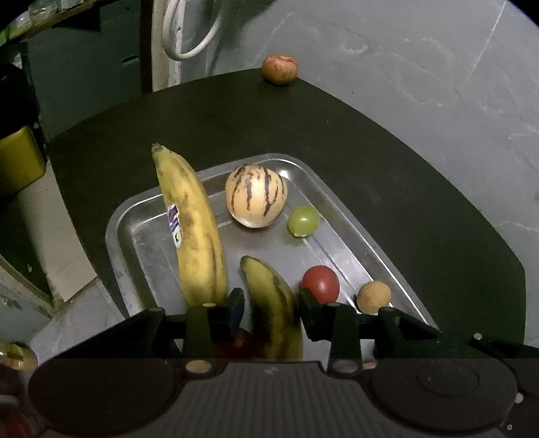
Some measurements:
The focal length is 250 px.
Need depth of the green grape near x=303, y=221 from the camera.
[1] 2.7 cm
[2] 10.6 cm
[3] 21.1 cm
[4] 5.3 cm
[3]
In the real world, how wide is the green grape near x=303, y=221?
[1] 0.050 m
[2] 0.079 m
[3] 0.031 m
[3]
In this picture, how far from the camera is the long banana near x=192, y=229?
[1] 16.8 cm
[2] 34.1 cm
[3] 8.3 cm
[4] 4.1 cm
[1]
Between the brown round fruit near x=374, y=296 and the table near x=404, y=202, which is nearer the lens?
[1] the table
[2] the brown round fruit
[2]
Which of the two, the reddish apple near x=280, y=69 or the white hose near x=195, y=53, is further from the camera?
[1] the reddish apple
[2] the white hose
[2]
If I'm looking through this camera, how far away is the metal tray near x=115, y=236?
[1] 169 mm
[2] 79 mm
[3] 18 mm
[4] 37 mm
[1]
